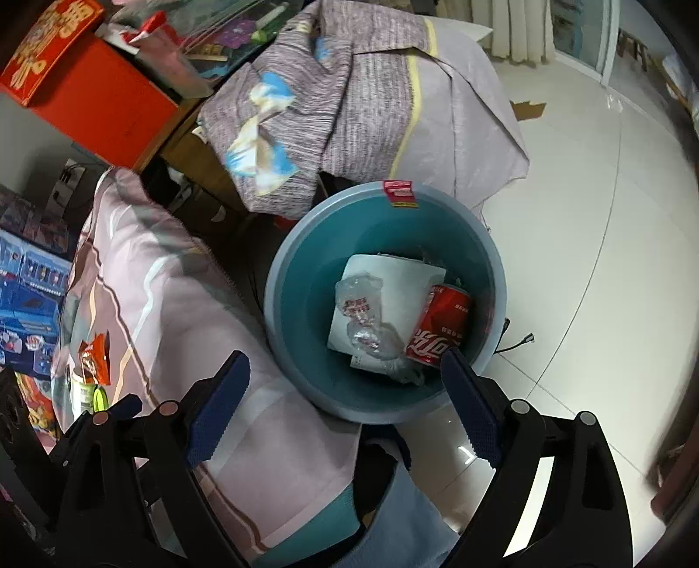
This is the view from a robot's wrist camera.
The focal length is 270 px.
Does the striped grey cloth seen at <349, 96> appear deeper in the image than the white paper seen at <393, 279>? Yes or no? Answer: No
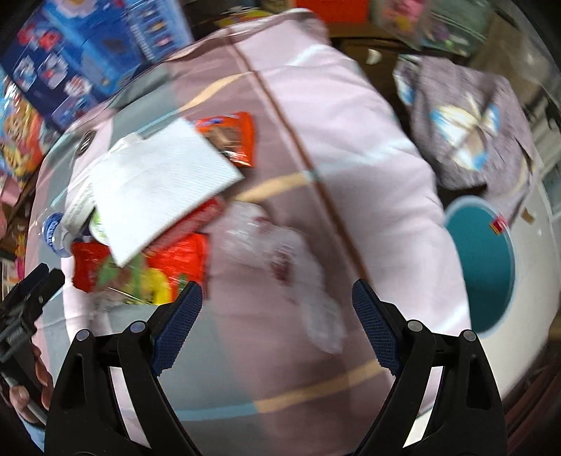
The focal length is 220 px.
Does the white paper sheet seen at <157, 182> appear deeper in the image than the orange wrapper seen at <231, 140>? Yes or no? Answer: No
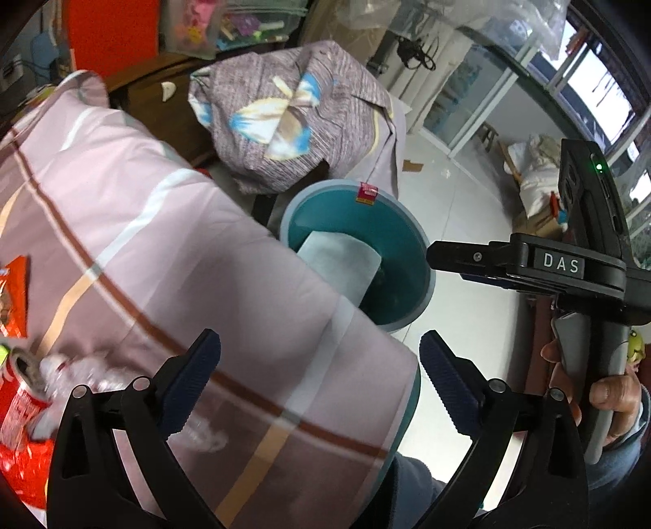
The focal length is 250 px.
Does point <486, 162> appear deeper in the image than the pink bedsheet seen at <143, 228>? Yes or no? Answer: Yes
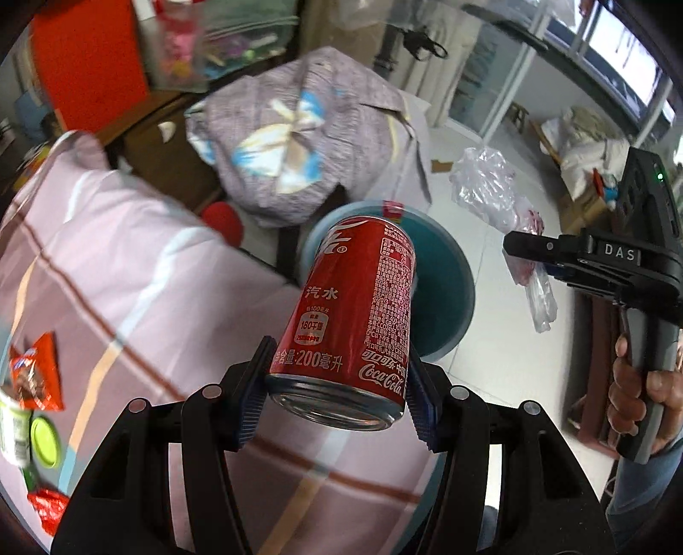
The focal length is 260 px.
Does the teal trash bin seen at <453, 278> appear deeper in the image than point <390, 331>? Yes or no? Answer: Yes
